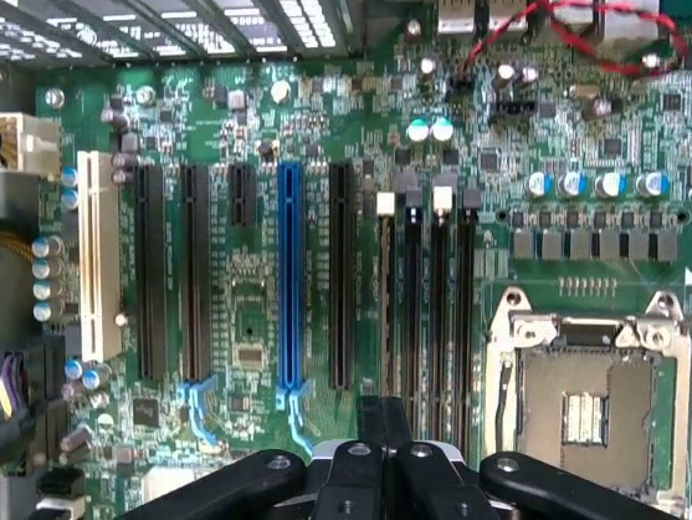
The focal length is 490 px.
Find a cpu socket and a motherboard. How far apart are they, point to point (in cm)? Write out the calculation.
Cpu socket: at (583, 394), depth ≈ 19.1 cm
Motherboard: at (318, 171), depth ≈ 20.0 cm
Gap across the image ≈ 13.7 cm
Depth gap = 20.0 - 19.1 = 0.9 cm
Distance = sqrt(gap across the image^2 + depth gap^2) = sqrt(13.7^2 + 0.9^2) = 13.7 cm
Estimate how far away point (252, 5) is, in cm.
15.1
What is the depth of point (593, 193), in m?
0.188
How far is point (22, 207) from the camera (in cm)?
21.2
